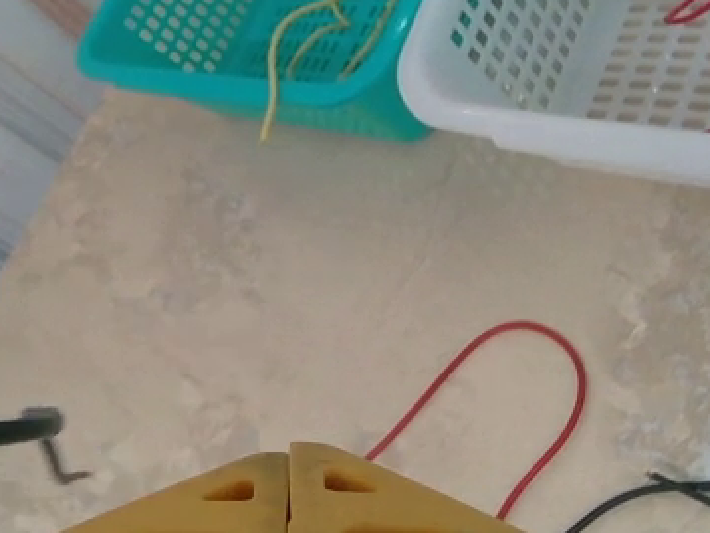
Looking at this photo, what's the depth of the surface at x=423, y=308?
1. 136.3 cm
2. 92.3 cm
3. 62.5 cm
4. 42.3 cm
4
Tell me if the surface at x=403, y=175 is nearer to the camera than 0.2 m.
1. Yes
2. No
2
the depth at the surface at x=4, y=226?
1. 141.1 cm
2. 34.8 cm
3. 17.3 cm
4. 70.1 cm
4
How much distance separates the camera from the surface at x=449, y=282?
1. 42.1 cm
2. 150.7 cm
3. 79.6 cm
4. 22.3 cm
1
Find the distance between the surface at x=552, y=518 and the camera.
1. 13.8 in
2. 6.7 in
1
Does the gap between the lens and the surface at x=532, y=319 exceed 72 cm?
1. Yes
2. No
2
